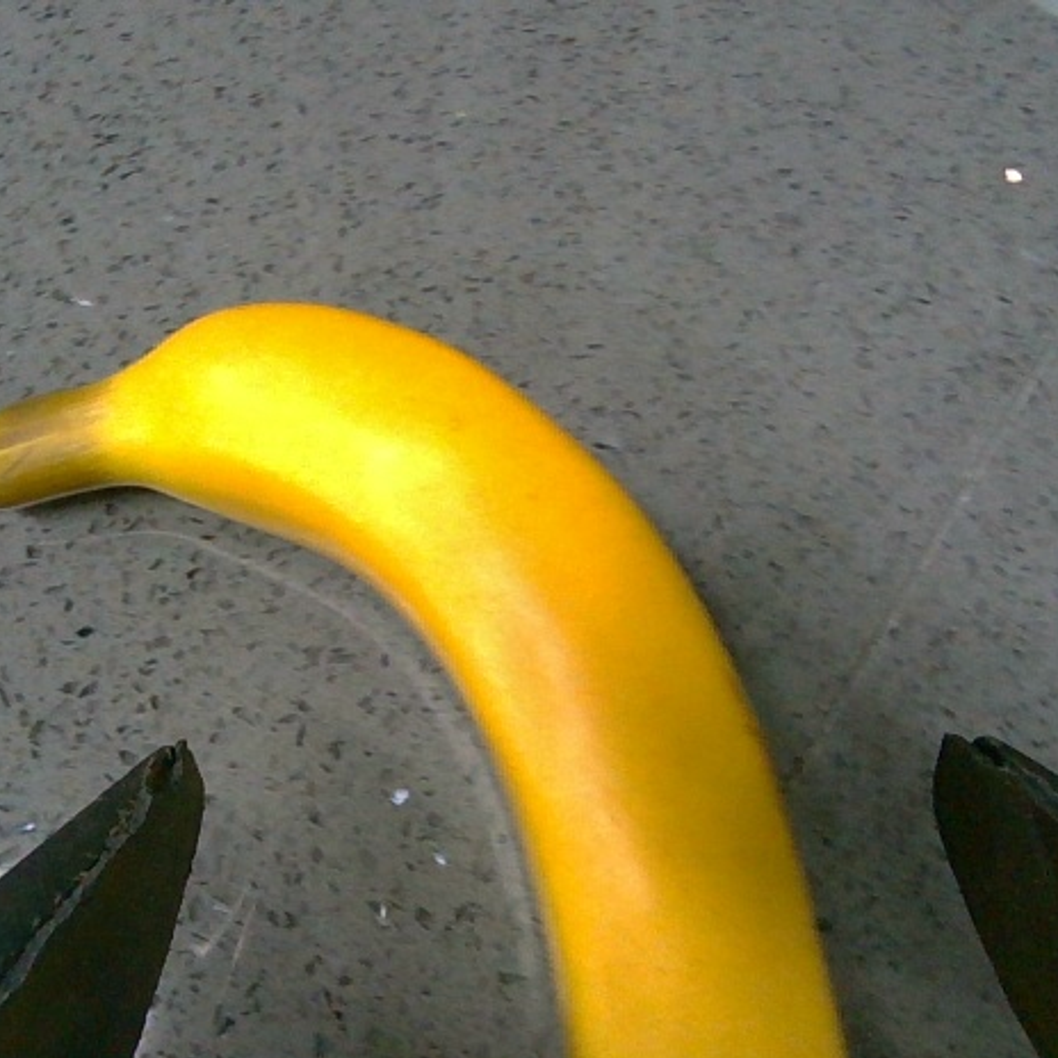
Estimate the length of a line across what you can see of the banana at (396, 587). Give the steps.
Actual size ≈ 13.3 cm
Edges: (157, 350), (837, 1024)
Size in pixels = √((837 - 157)² + (1024 - 350)²) = 957 px
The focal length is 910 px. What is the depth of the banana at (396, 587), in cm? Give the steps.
Distance from the camera = focal length × actual size / size in pixels = 910 × 13.3 / 957 = 12.6 cm
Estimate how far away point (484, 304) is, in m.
0.178
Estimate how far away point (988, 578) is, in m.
0.165
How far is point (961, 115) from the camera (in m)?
0.203
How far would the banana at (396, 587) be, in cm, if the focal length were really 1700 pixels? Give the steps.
Distance from the camera = focal length × actual size / size in pixels = 1700 × 13.3 / 957 = 23.6 cm
